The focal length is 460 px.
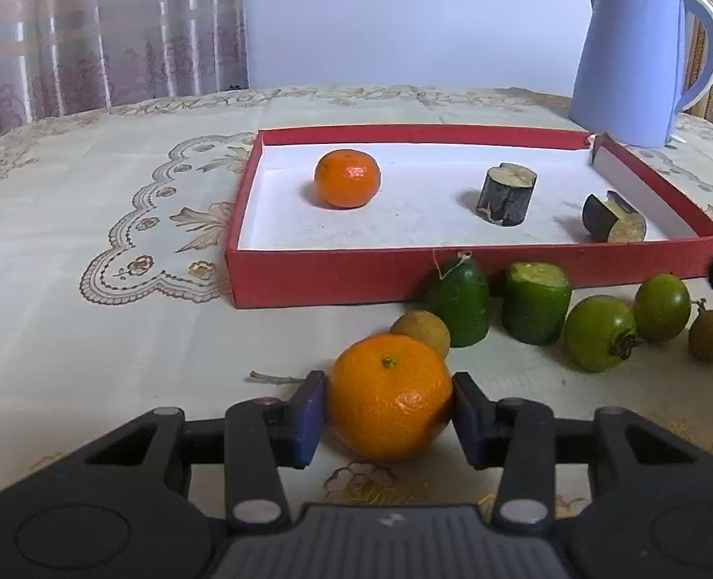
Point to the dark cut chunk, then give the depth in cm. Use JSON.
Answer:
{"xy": [505, 194], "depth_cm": 28.3}

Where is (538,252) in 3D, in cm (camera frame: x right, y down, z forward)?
(9.0, -1.8, 21.4)

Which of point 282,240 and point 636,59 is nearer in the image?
point 282,240

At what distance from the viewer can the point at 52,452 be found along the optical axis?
0.489 ft

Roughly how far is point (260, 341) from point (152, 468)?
0.450 feet

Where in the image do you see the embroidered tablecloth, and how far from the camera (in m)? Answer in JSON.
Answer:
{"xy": [39, 275], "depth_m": 0.248}

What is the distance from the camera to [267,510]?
0.06 metres

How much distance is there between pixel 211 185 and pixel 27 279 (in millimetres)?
166

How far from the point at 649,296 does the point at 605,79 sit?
42.8 centimetres

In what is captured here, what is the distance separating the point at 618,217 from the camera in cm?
25.2

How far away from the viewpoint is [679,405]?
6.58 inches

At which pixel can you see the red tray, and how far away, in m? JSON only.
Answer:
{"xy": [319, 275], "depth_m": 0.214}

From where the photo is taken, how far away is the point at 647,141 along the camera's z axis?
1.605 feet

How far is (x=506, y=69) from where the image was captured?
1.06 m

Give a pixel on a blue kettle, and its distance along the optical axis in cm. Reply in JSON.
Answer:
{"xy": [637, 61], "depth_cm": 44.2}

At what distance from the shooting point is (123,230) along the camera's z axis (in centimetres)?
29.2

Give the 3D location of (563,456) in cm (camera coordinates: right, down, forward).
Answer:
(4.8, 4.0, 9.5)

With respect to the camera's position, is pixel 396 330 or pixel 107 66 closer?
pixel 396 330

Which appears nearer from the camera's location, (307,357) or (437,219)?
(307,357)

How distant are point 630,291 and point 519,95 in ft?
1.70

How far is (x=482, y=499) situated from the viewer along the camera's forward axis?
0.456 feet
